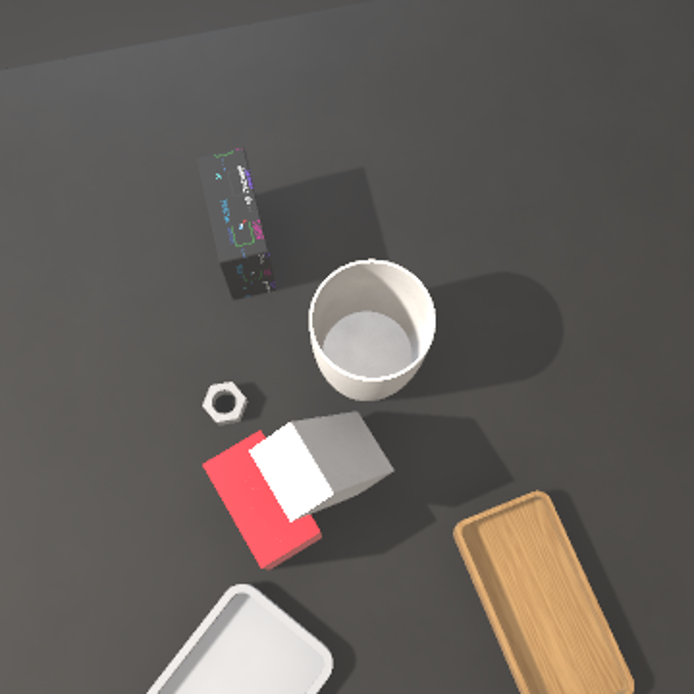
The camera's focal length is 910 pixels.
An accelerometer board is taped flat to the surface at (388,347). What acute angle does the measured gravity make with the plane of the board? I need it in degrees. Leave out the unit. 90
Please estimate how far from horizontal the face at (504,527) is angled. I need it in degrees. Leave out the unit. 0
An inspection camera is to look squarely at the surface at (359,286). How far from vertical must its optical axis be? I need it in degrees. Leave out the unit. 88
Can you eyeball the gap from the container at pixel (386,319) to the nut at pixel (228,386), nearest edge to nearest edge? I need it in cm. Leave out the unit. 5.4
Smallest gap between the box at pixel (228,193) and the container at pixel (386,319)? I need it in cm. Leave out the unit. 4.1
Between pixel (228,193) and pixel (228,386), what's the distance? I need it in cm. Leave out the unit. 13.0
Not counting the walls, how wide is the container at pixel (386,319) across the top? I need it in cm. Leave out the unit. 7.2
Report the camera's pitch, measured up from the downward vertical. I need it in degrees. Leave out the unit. 14
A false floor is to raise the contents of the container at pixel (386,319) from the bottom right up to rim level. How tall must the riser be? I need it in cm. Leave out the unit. 8.7
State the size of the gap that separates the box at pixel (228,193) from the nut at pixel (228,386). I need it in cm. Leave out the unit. 6.2
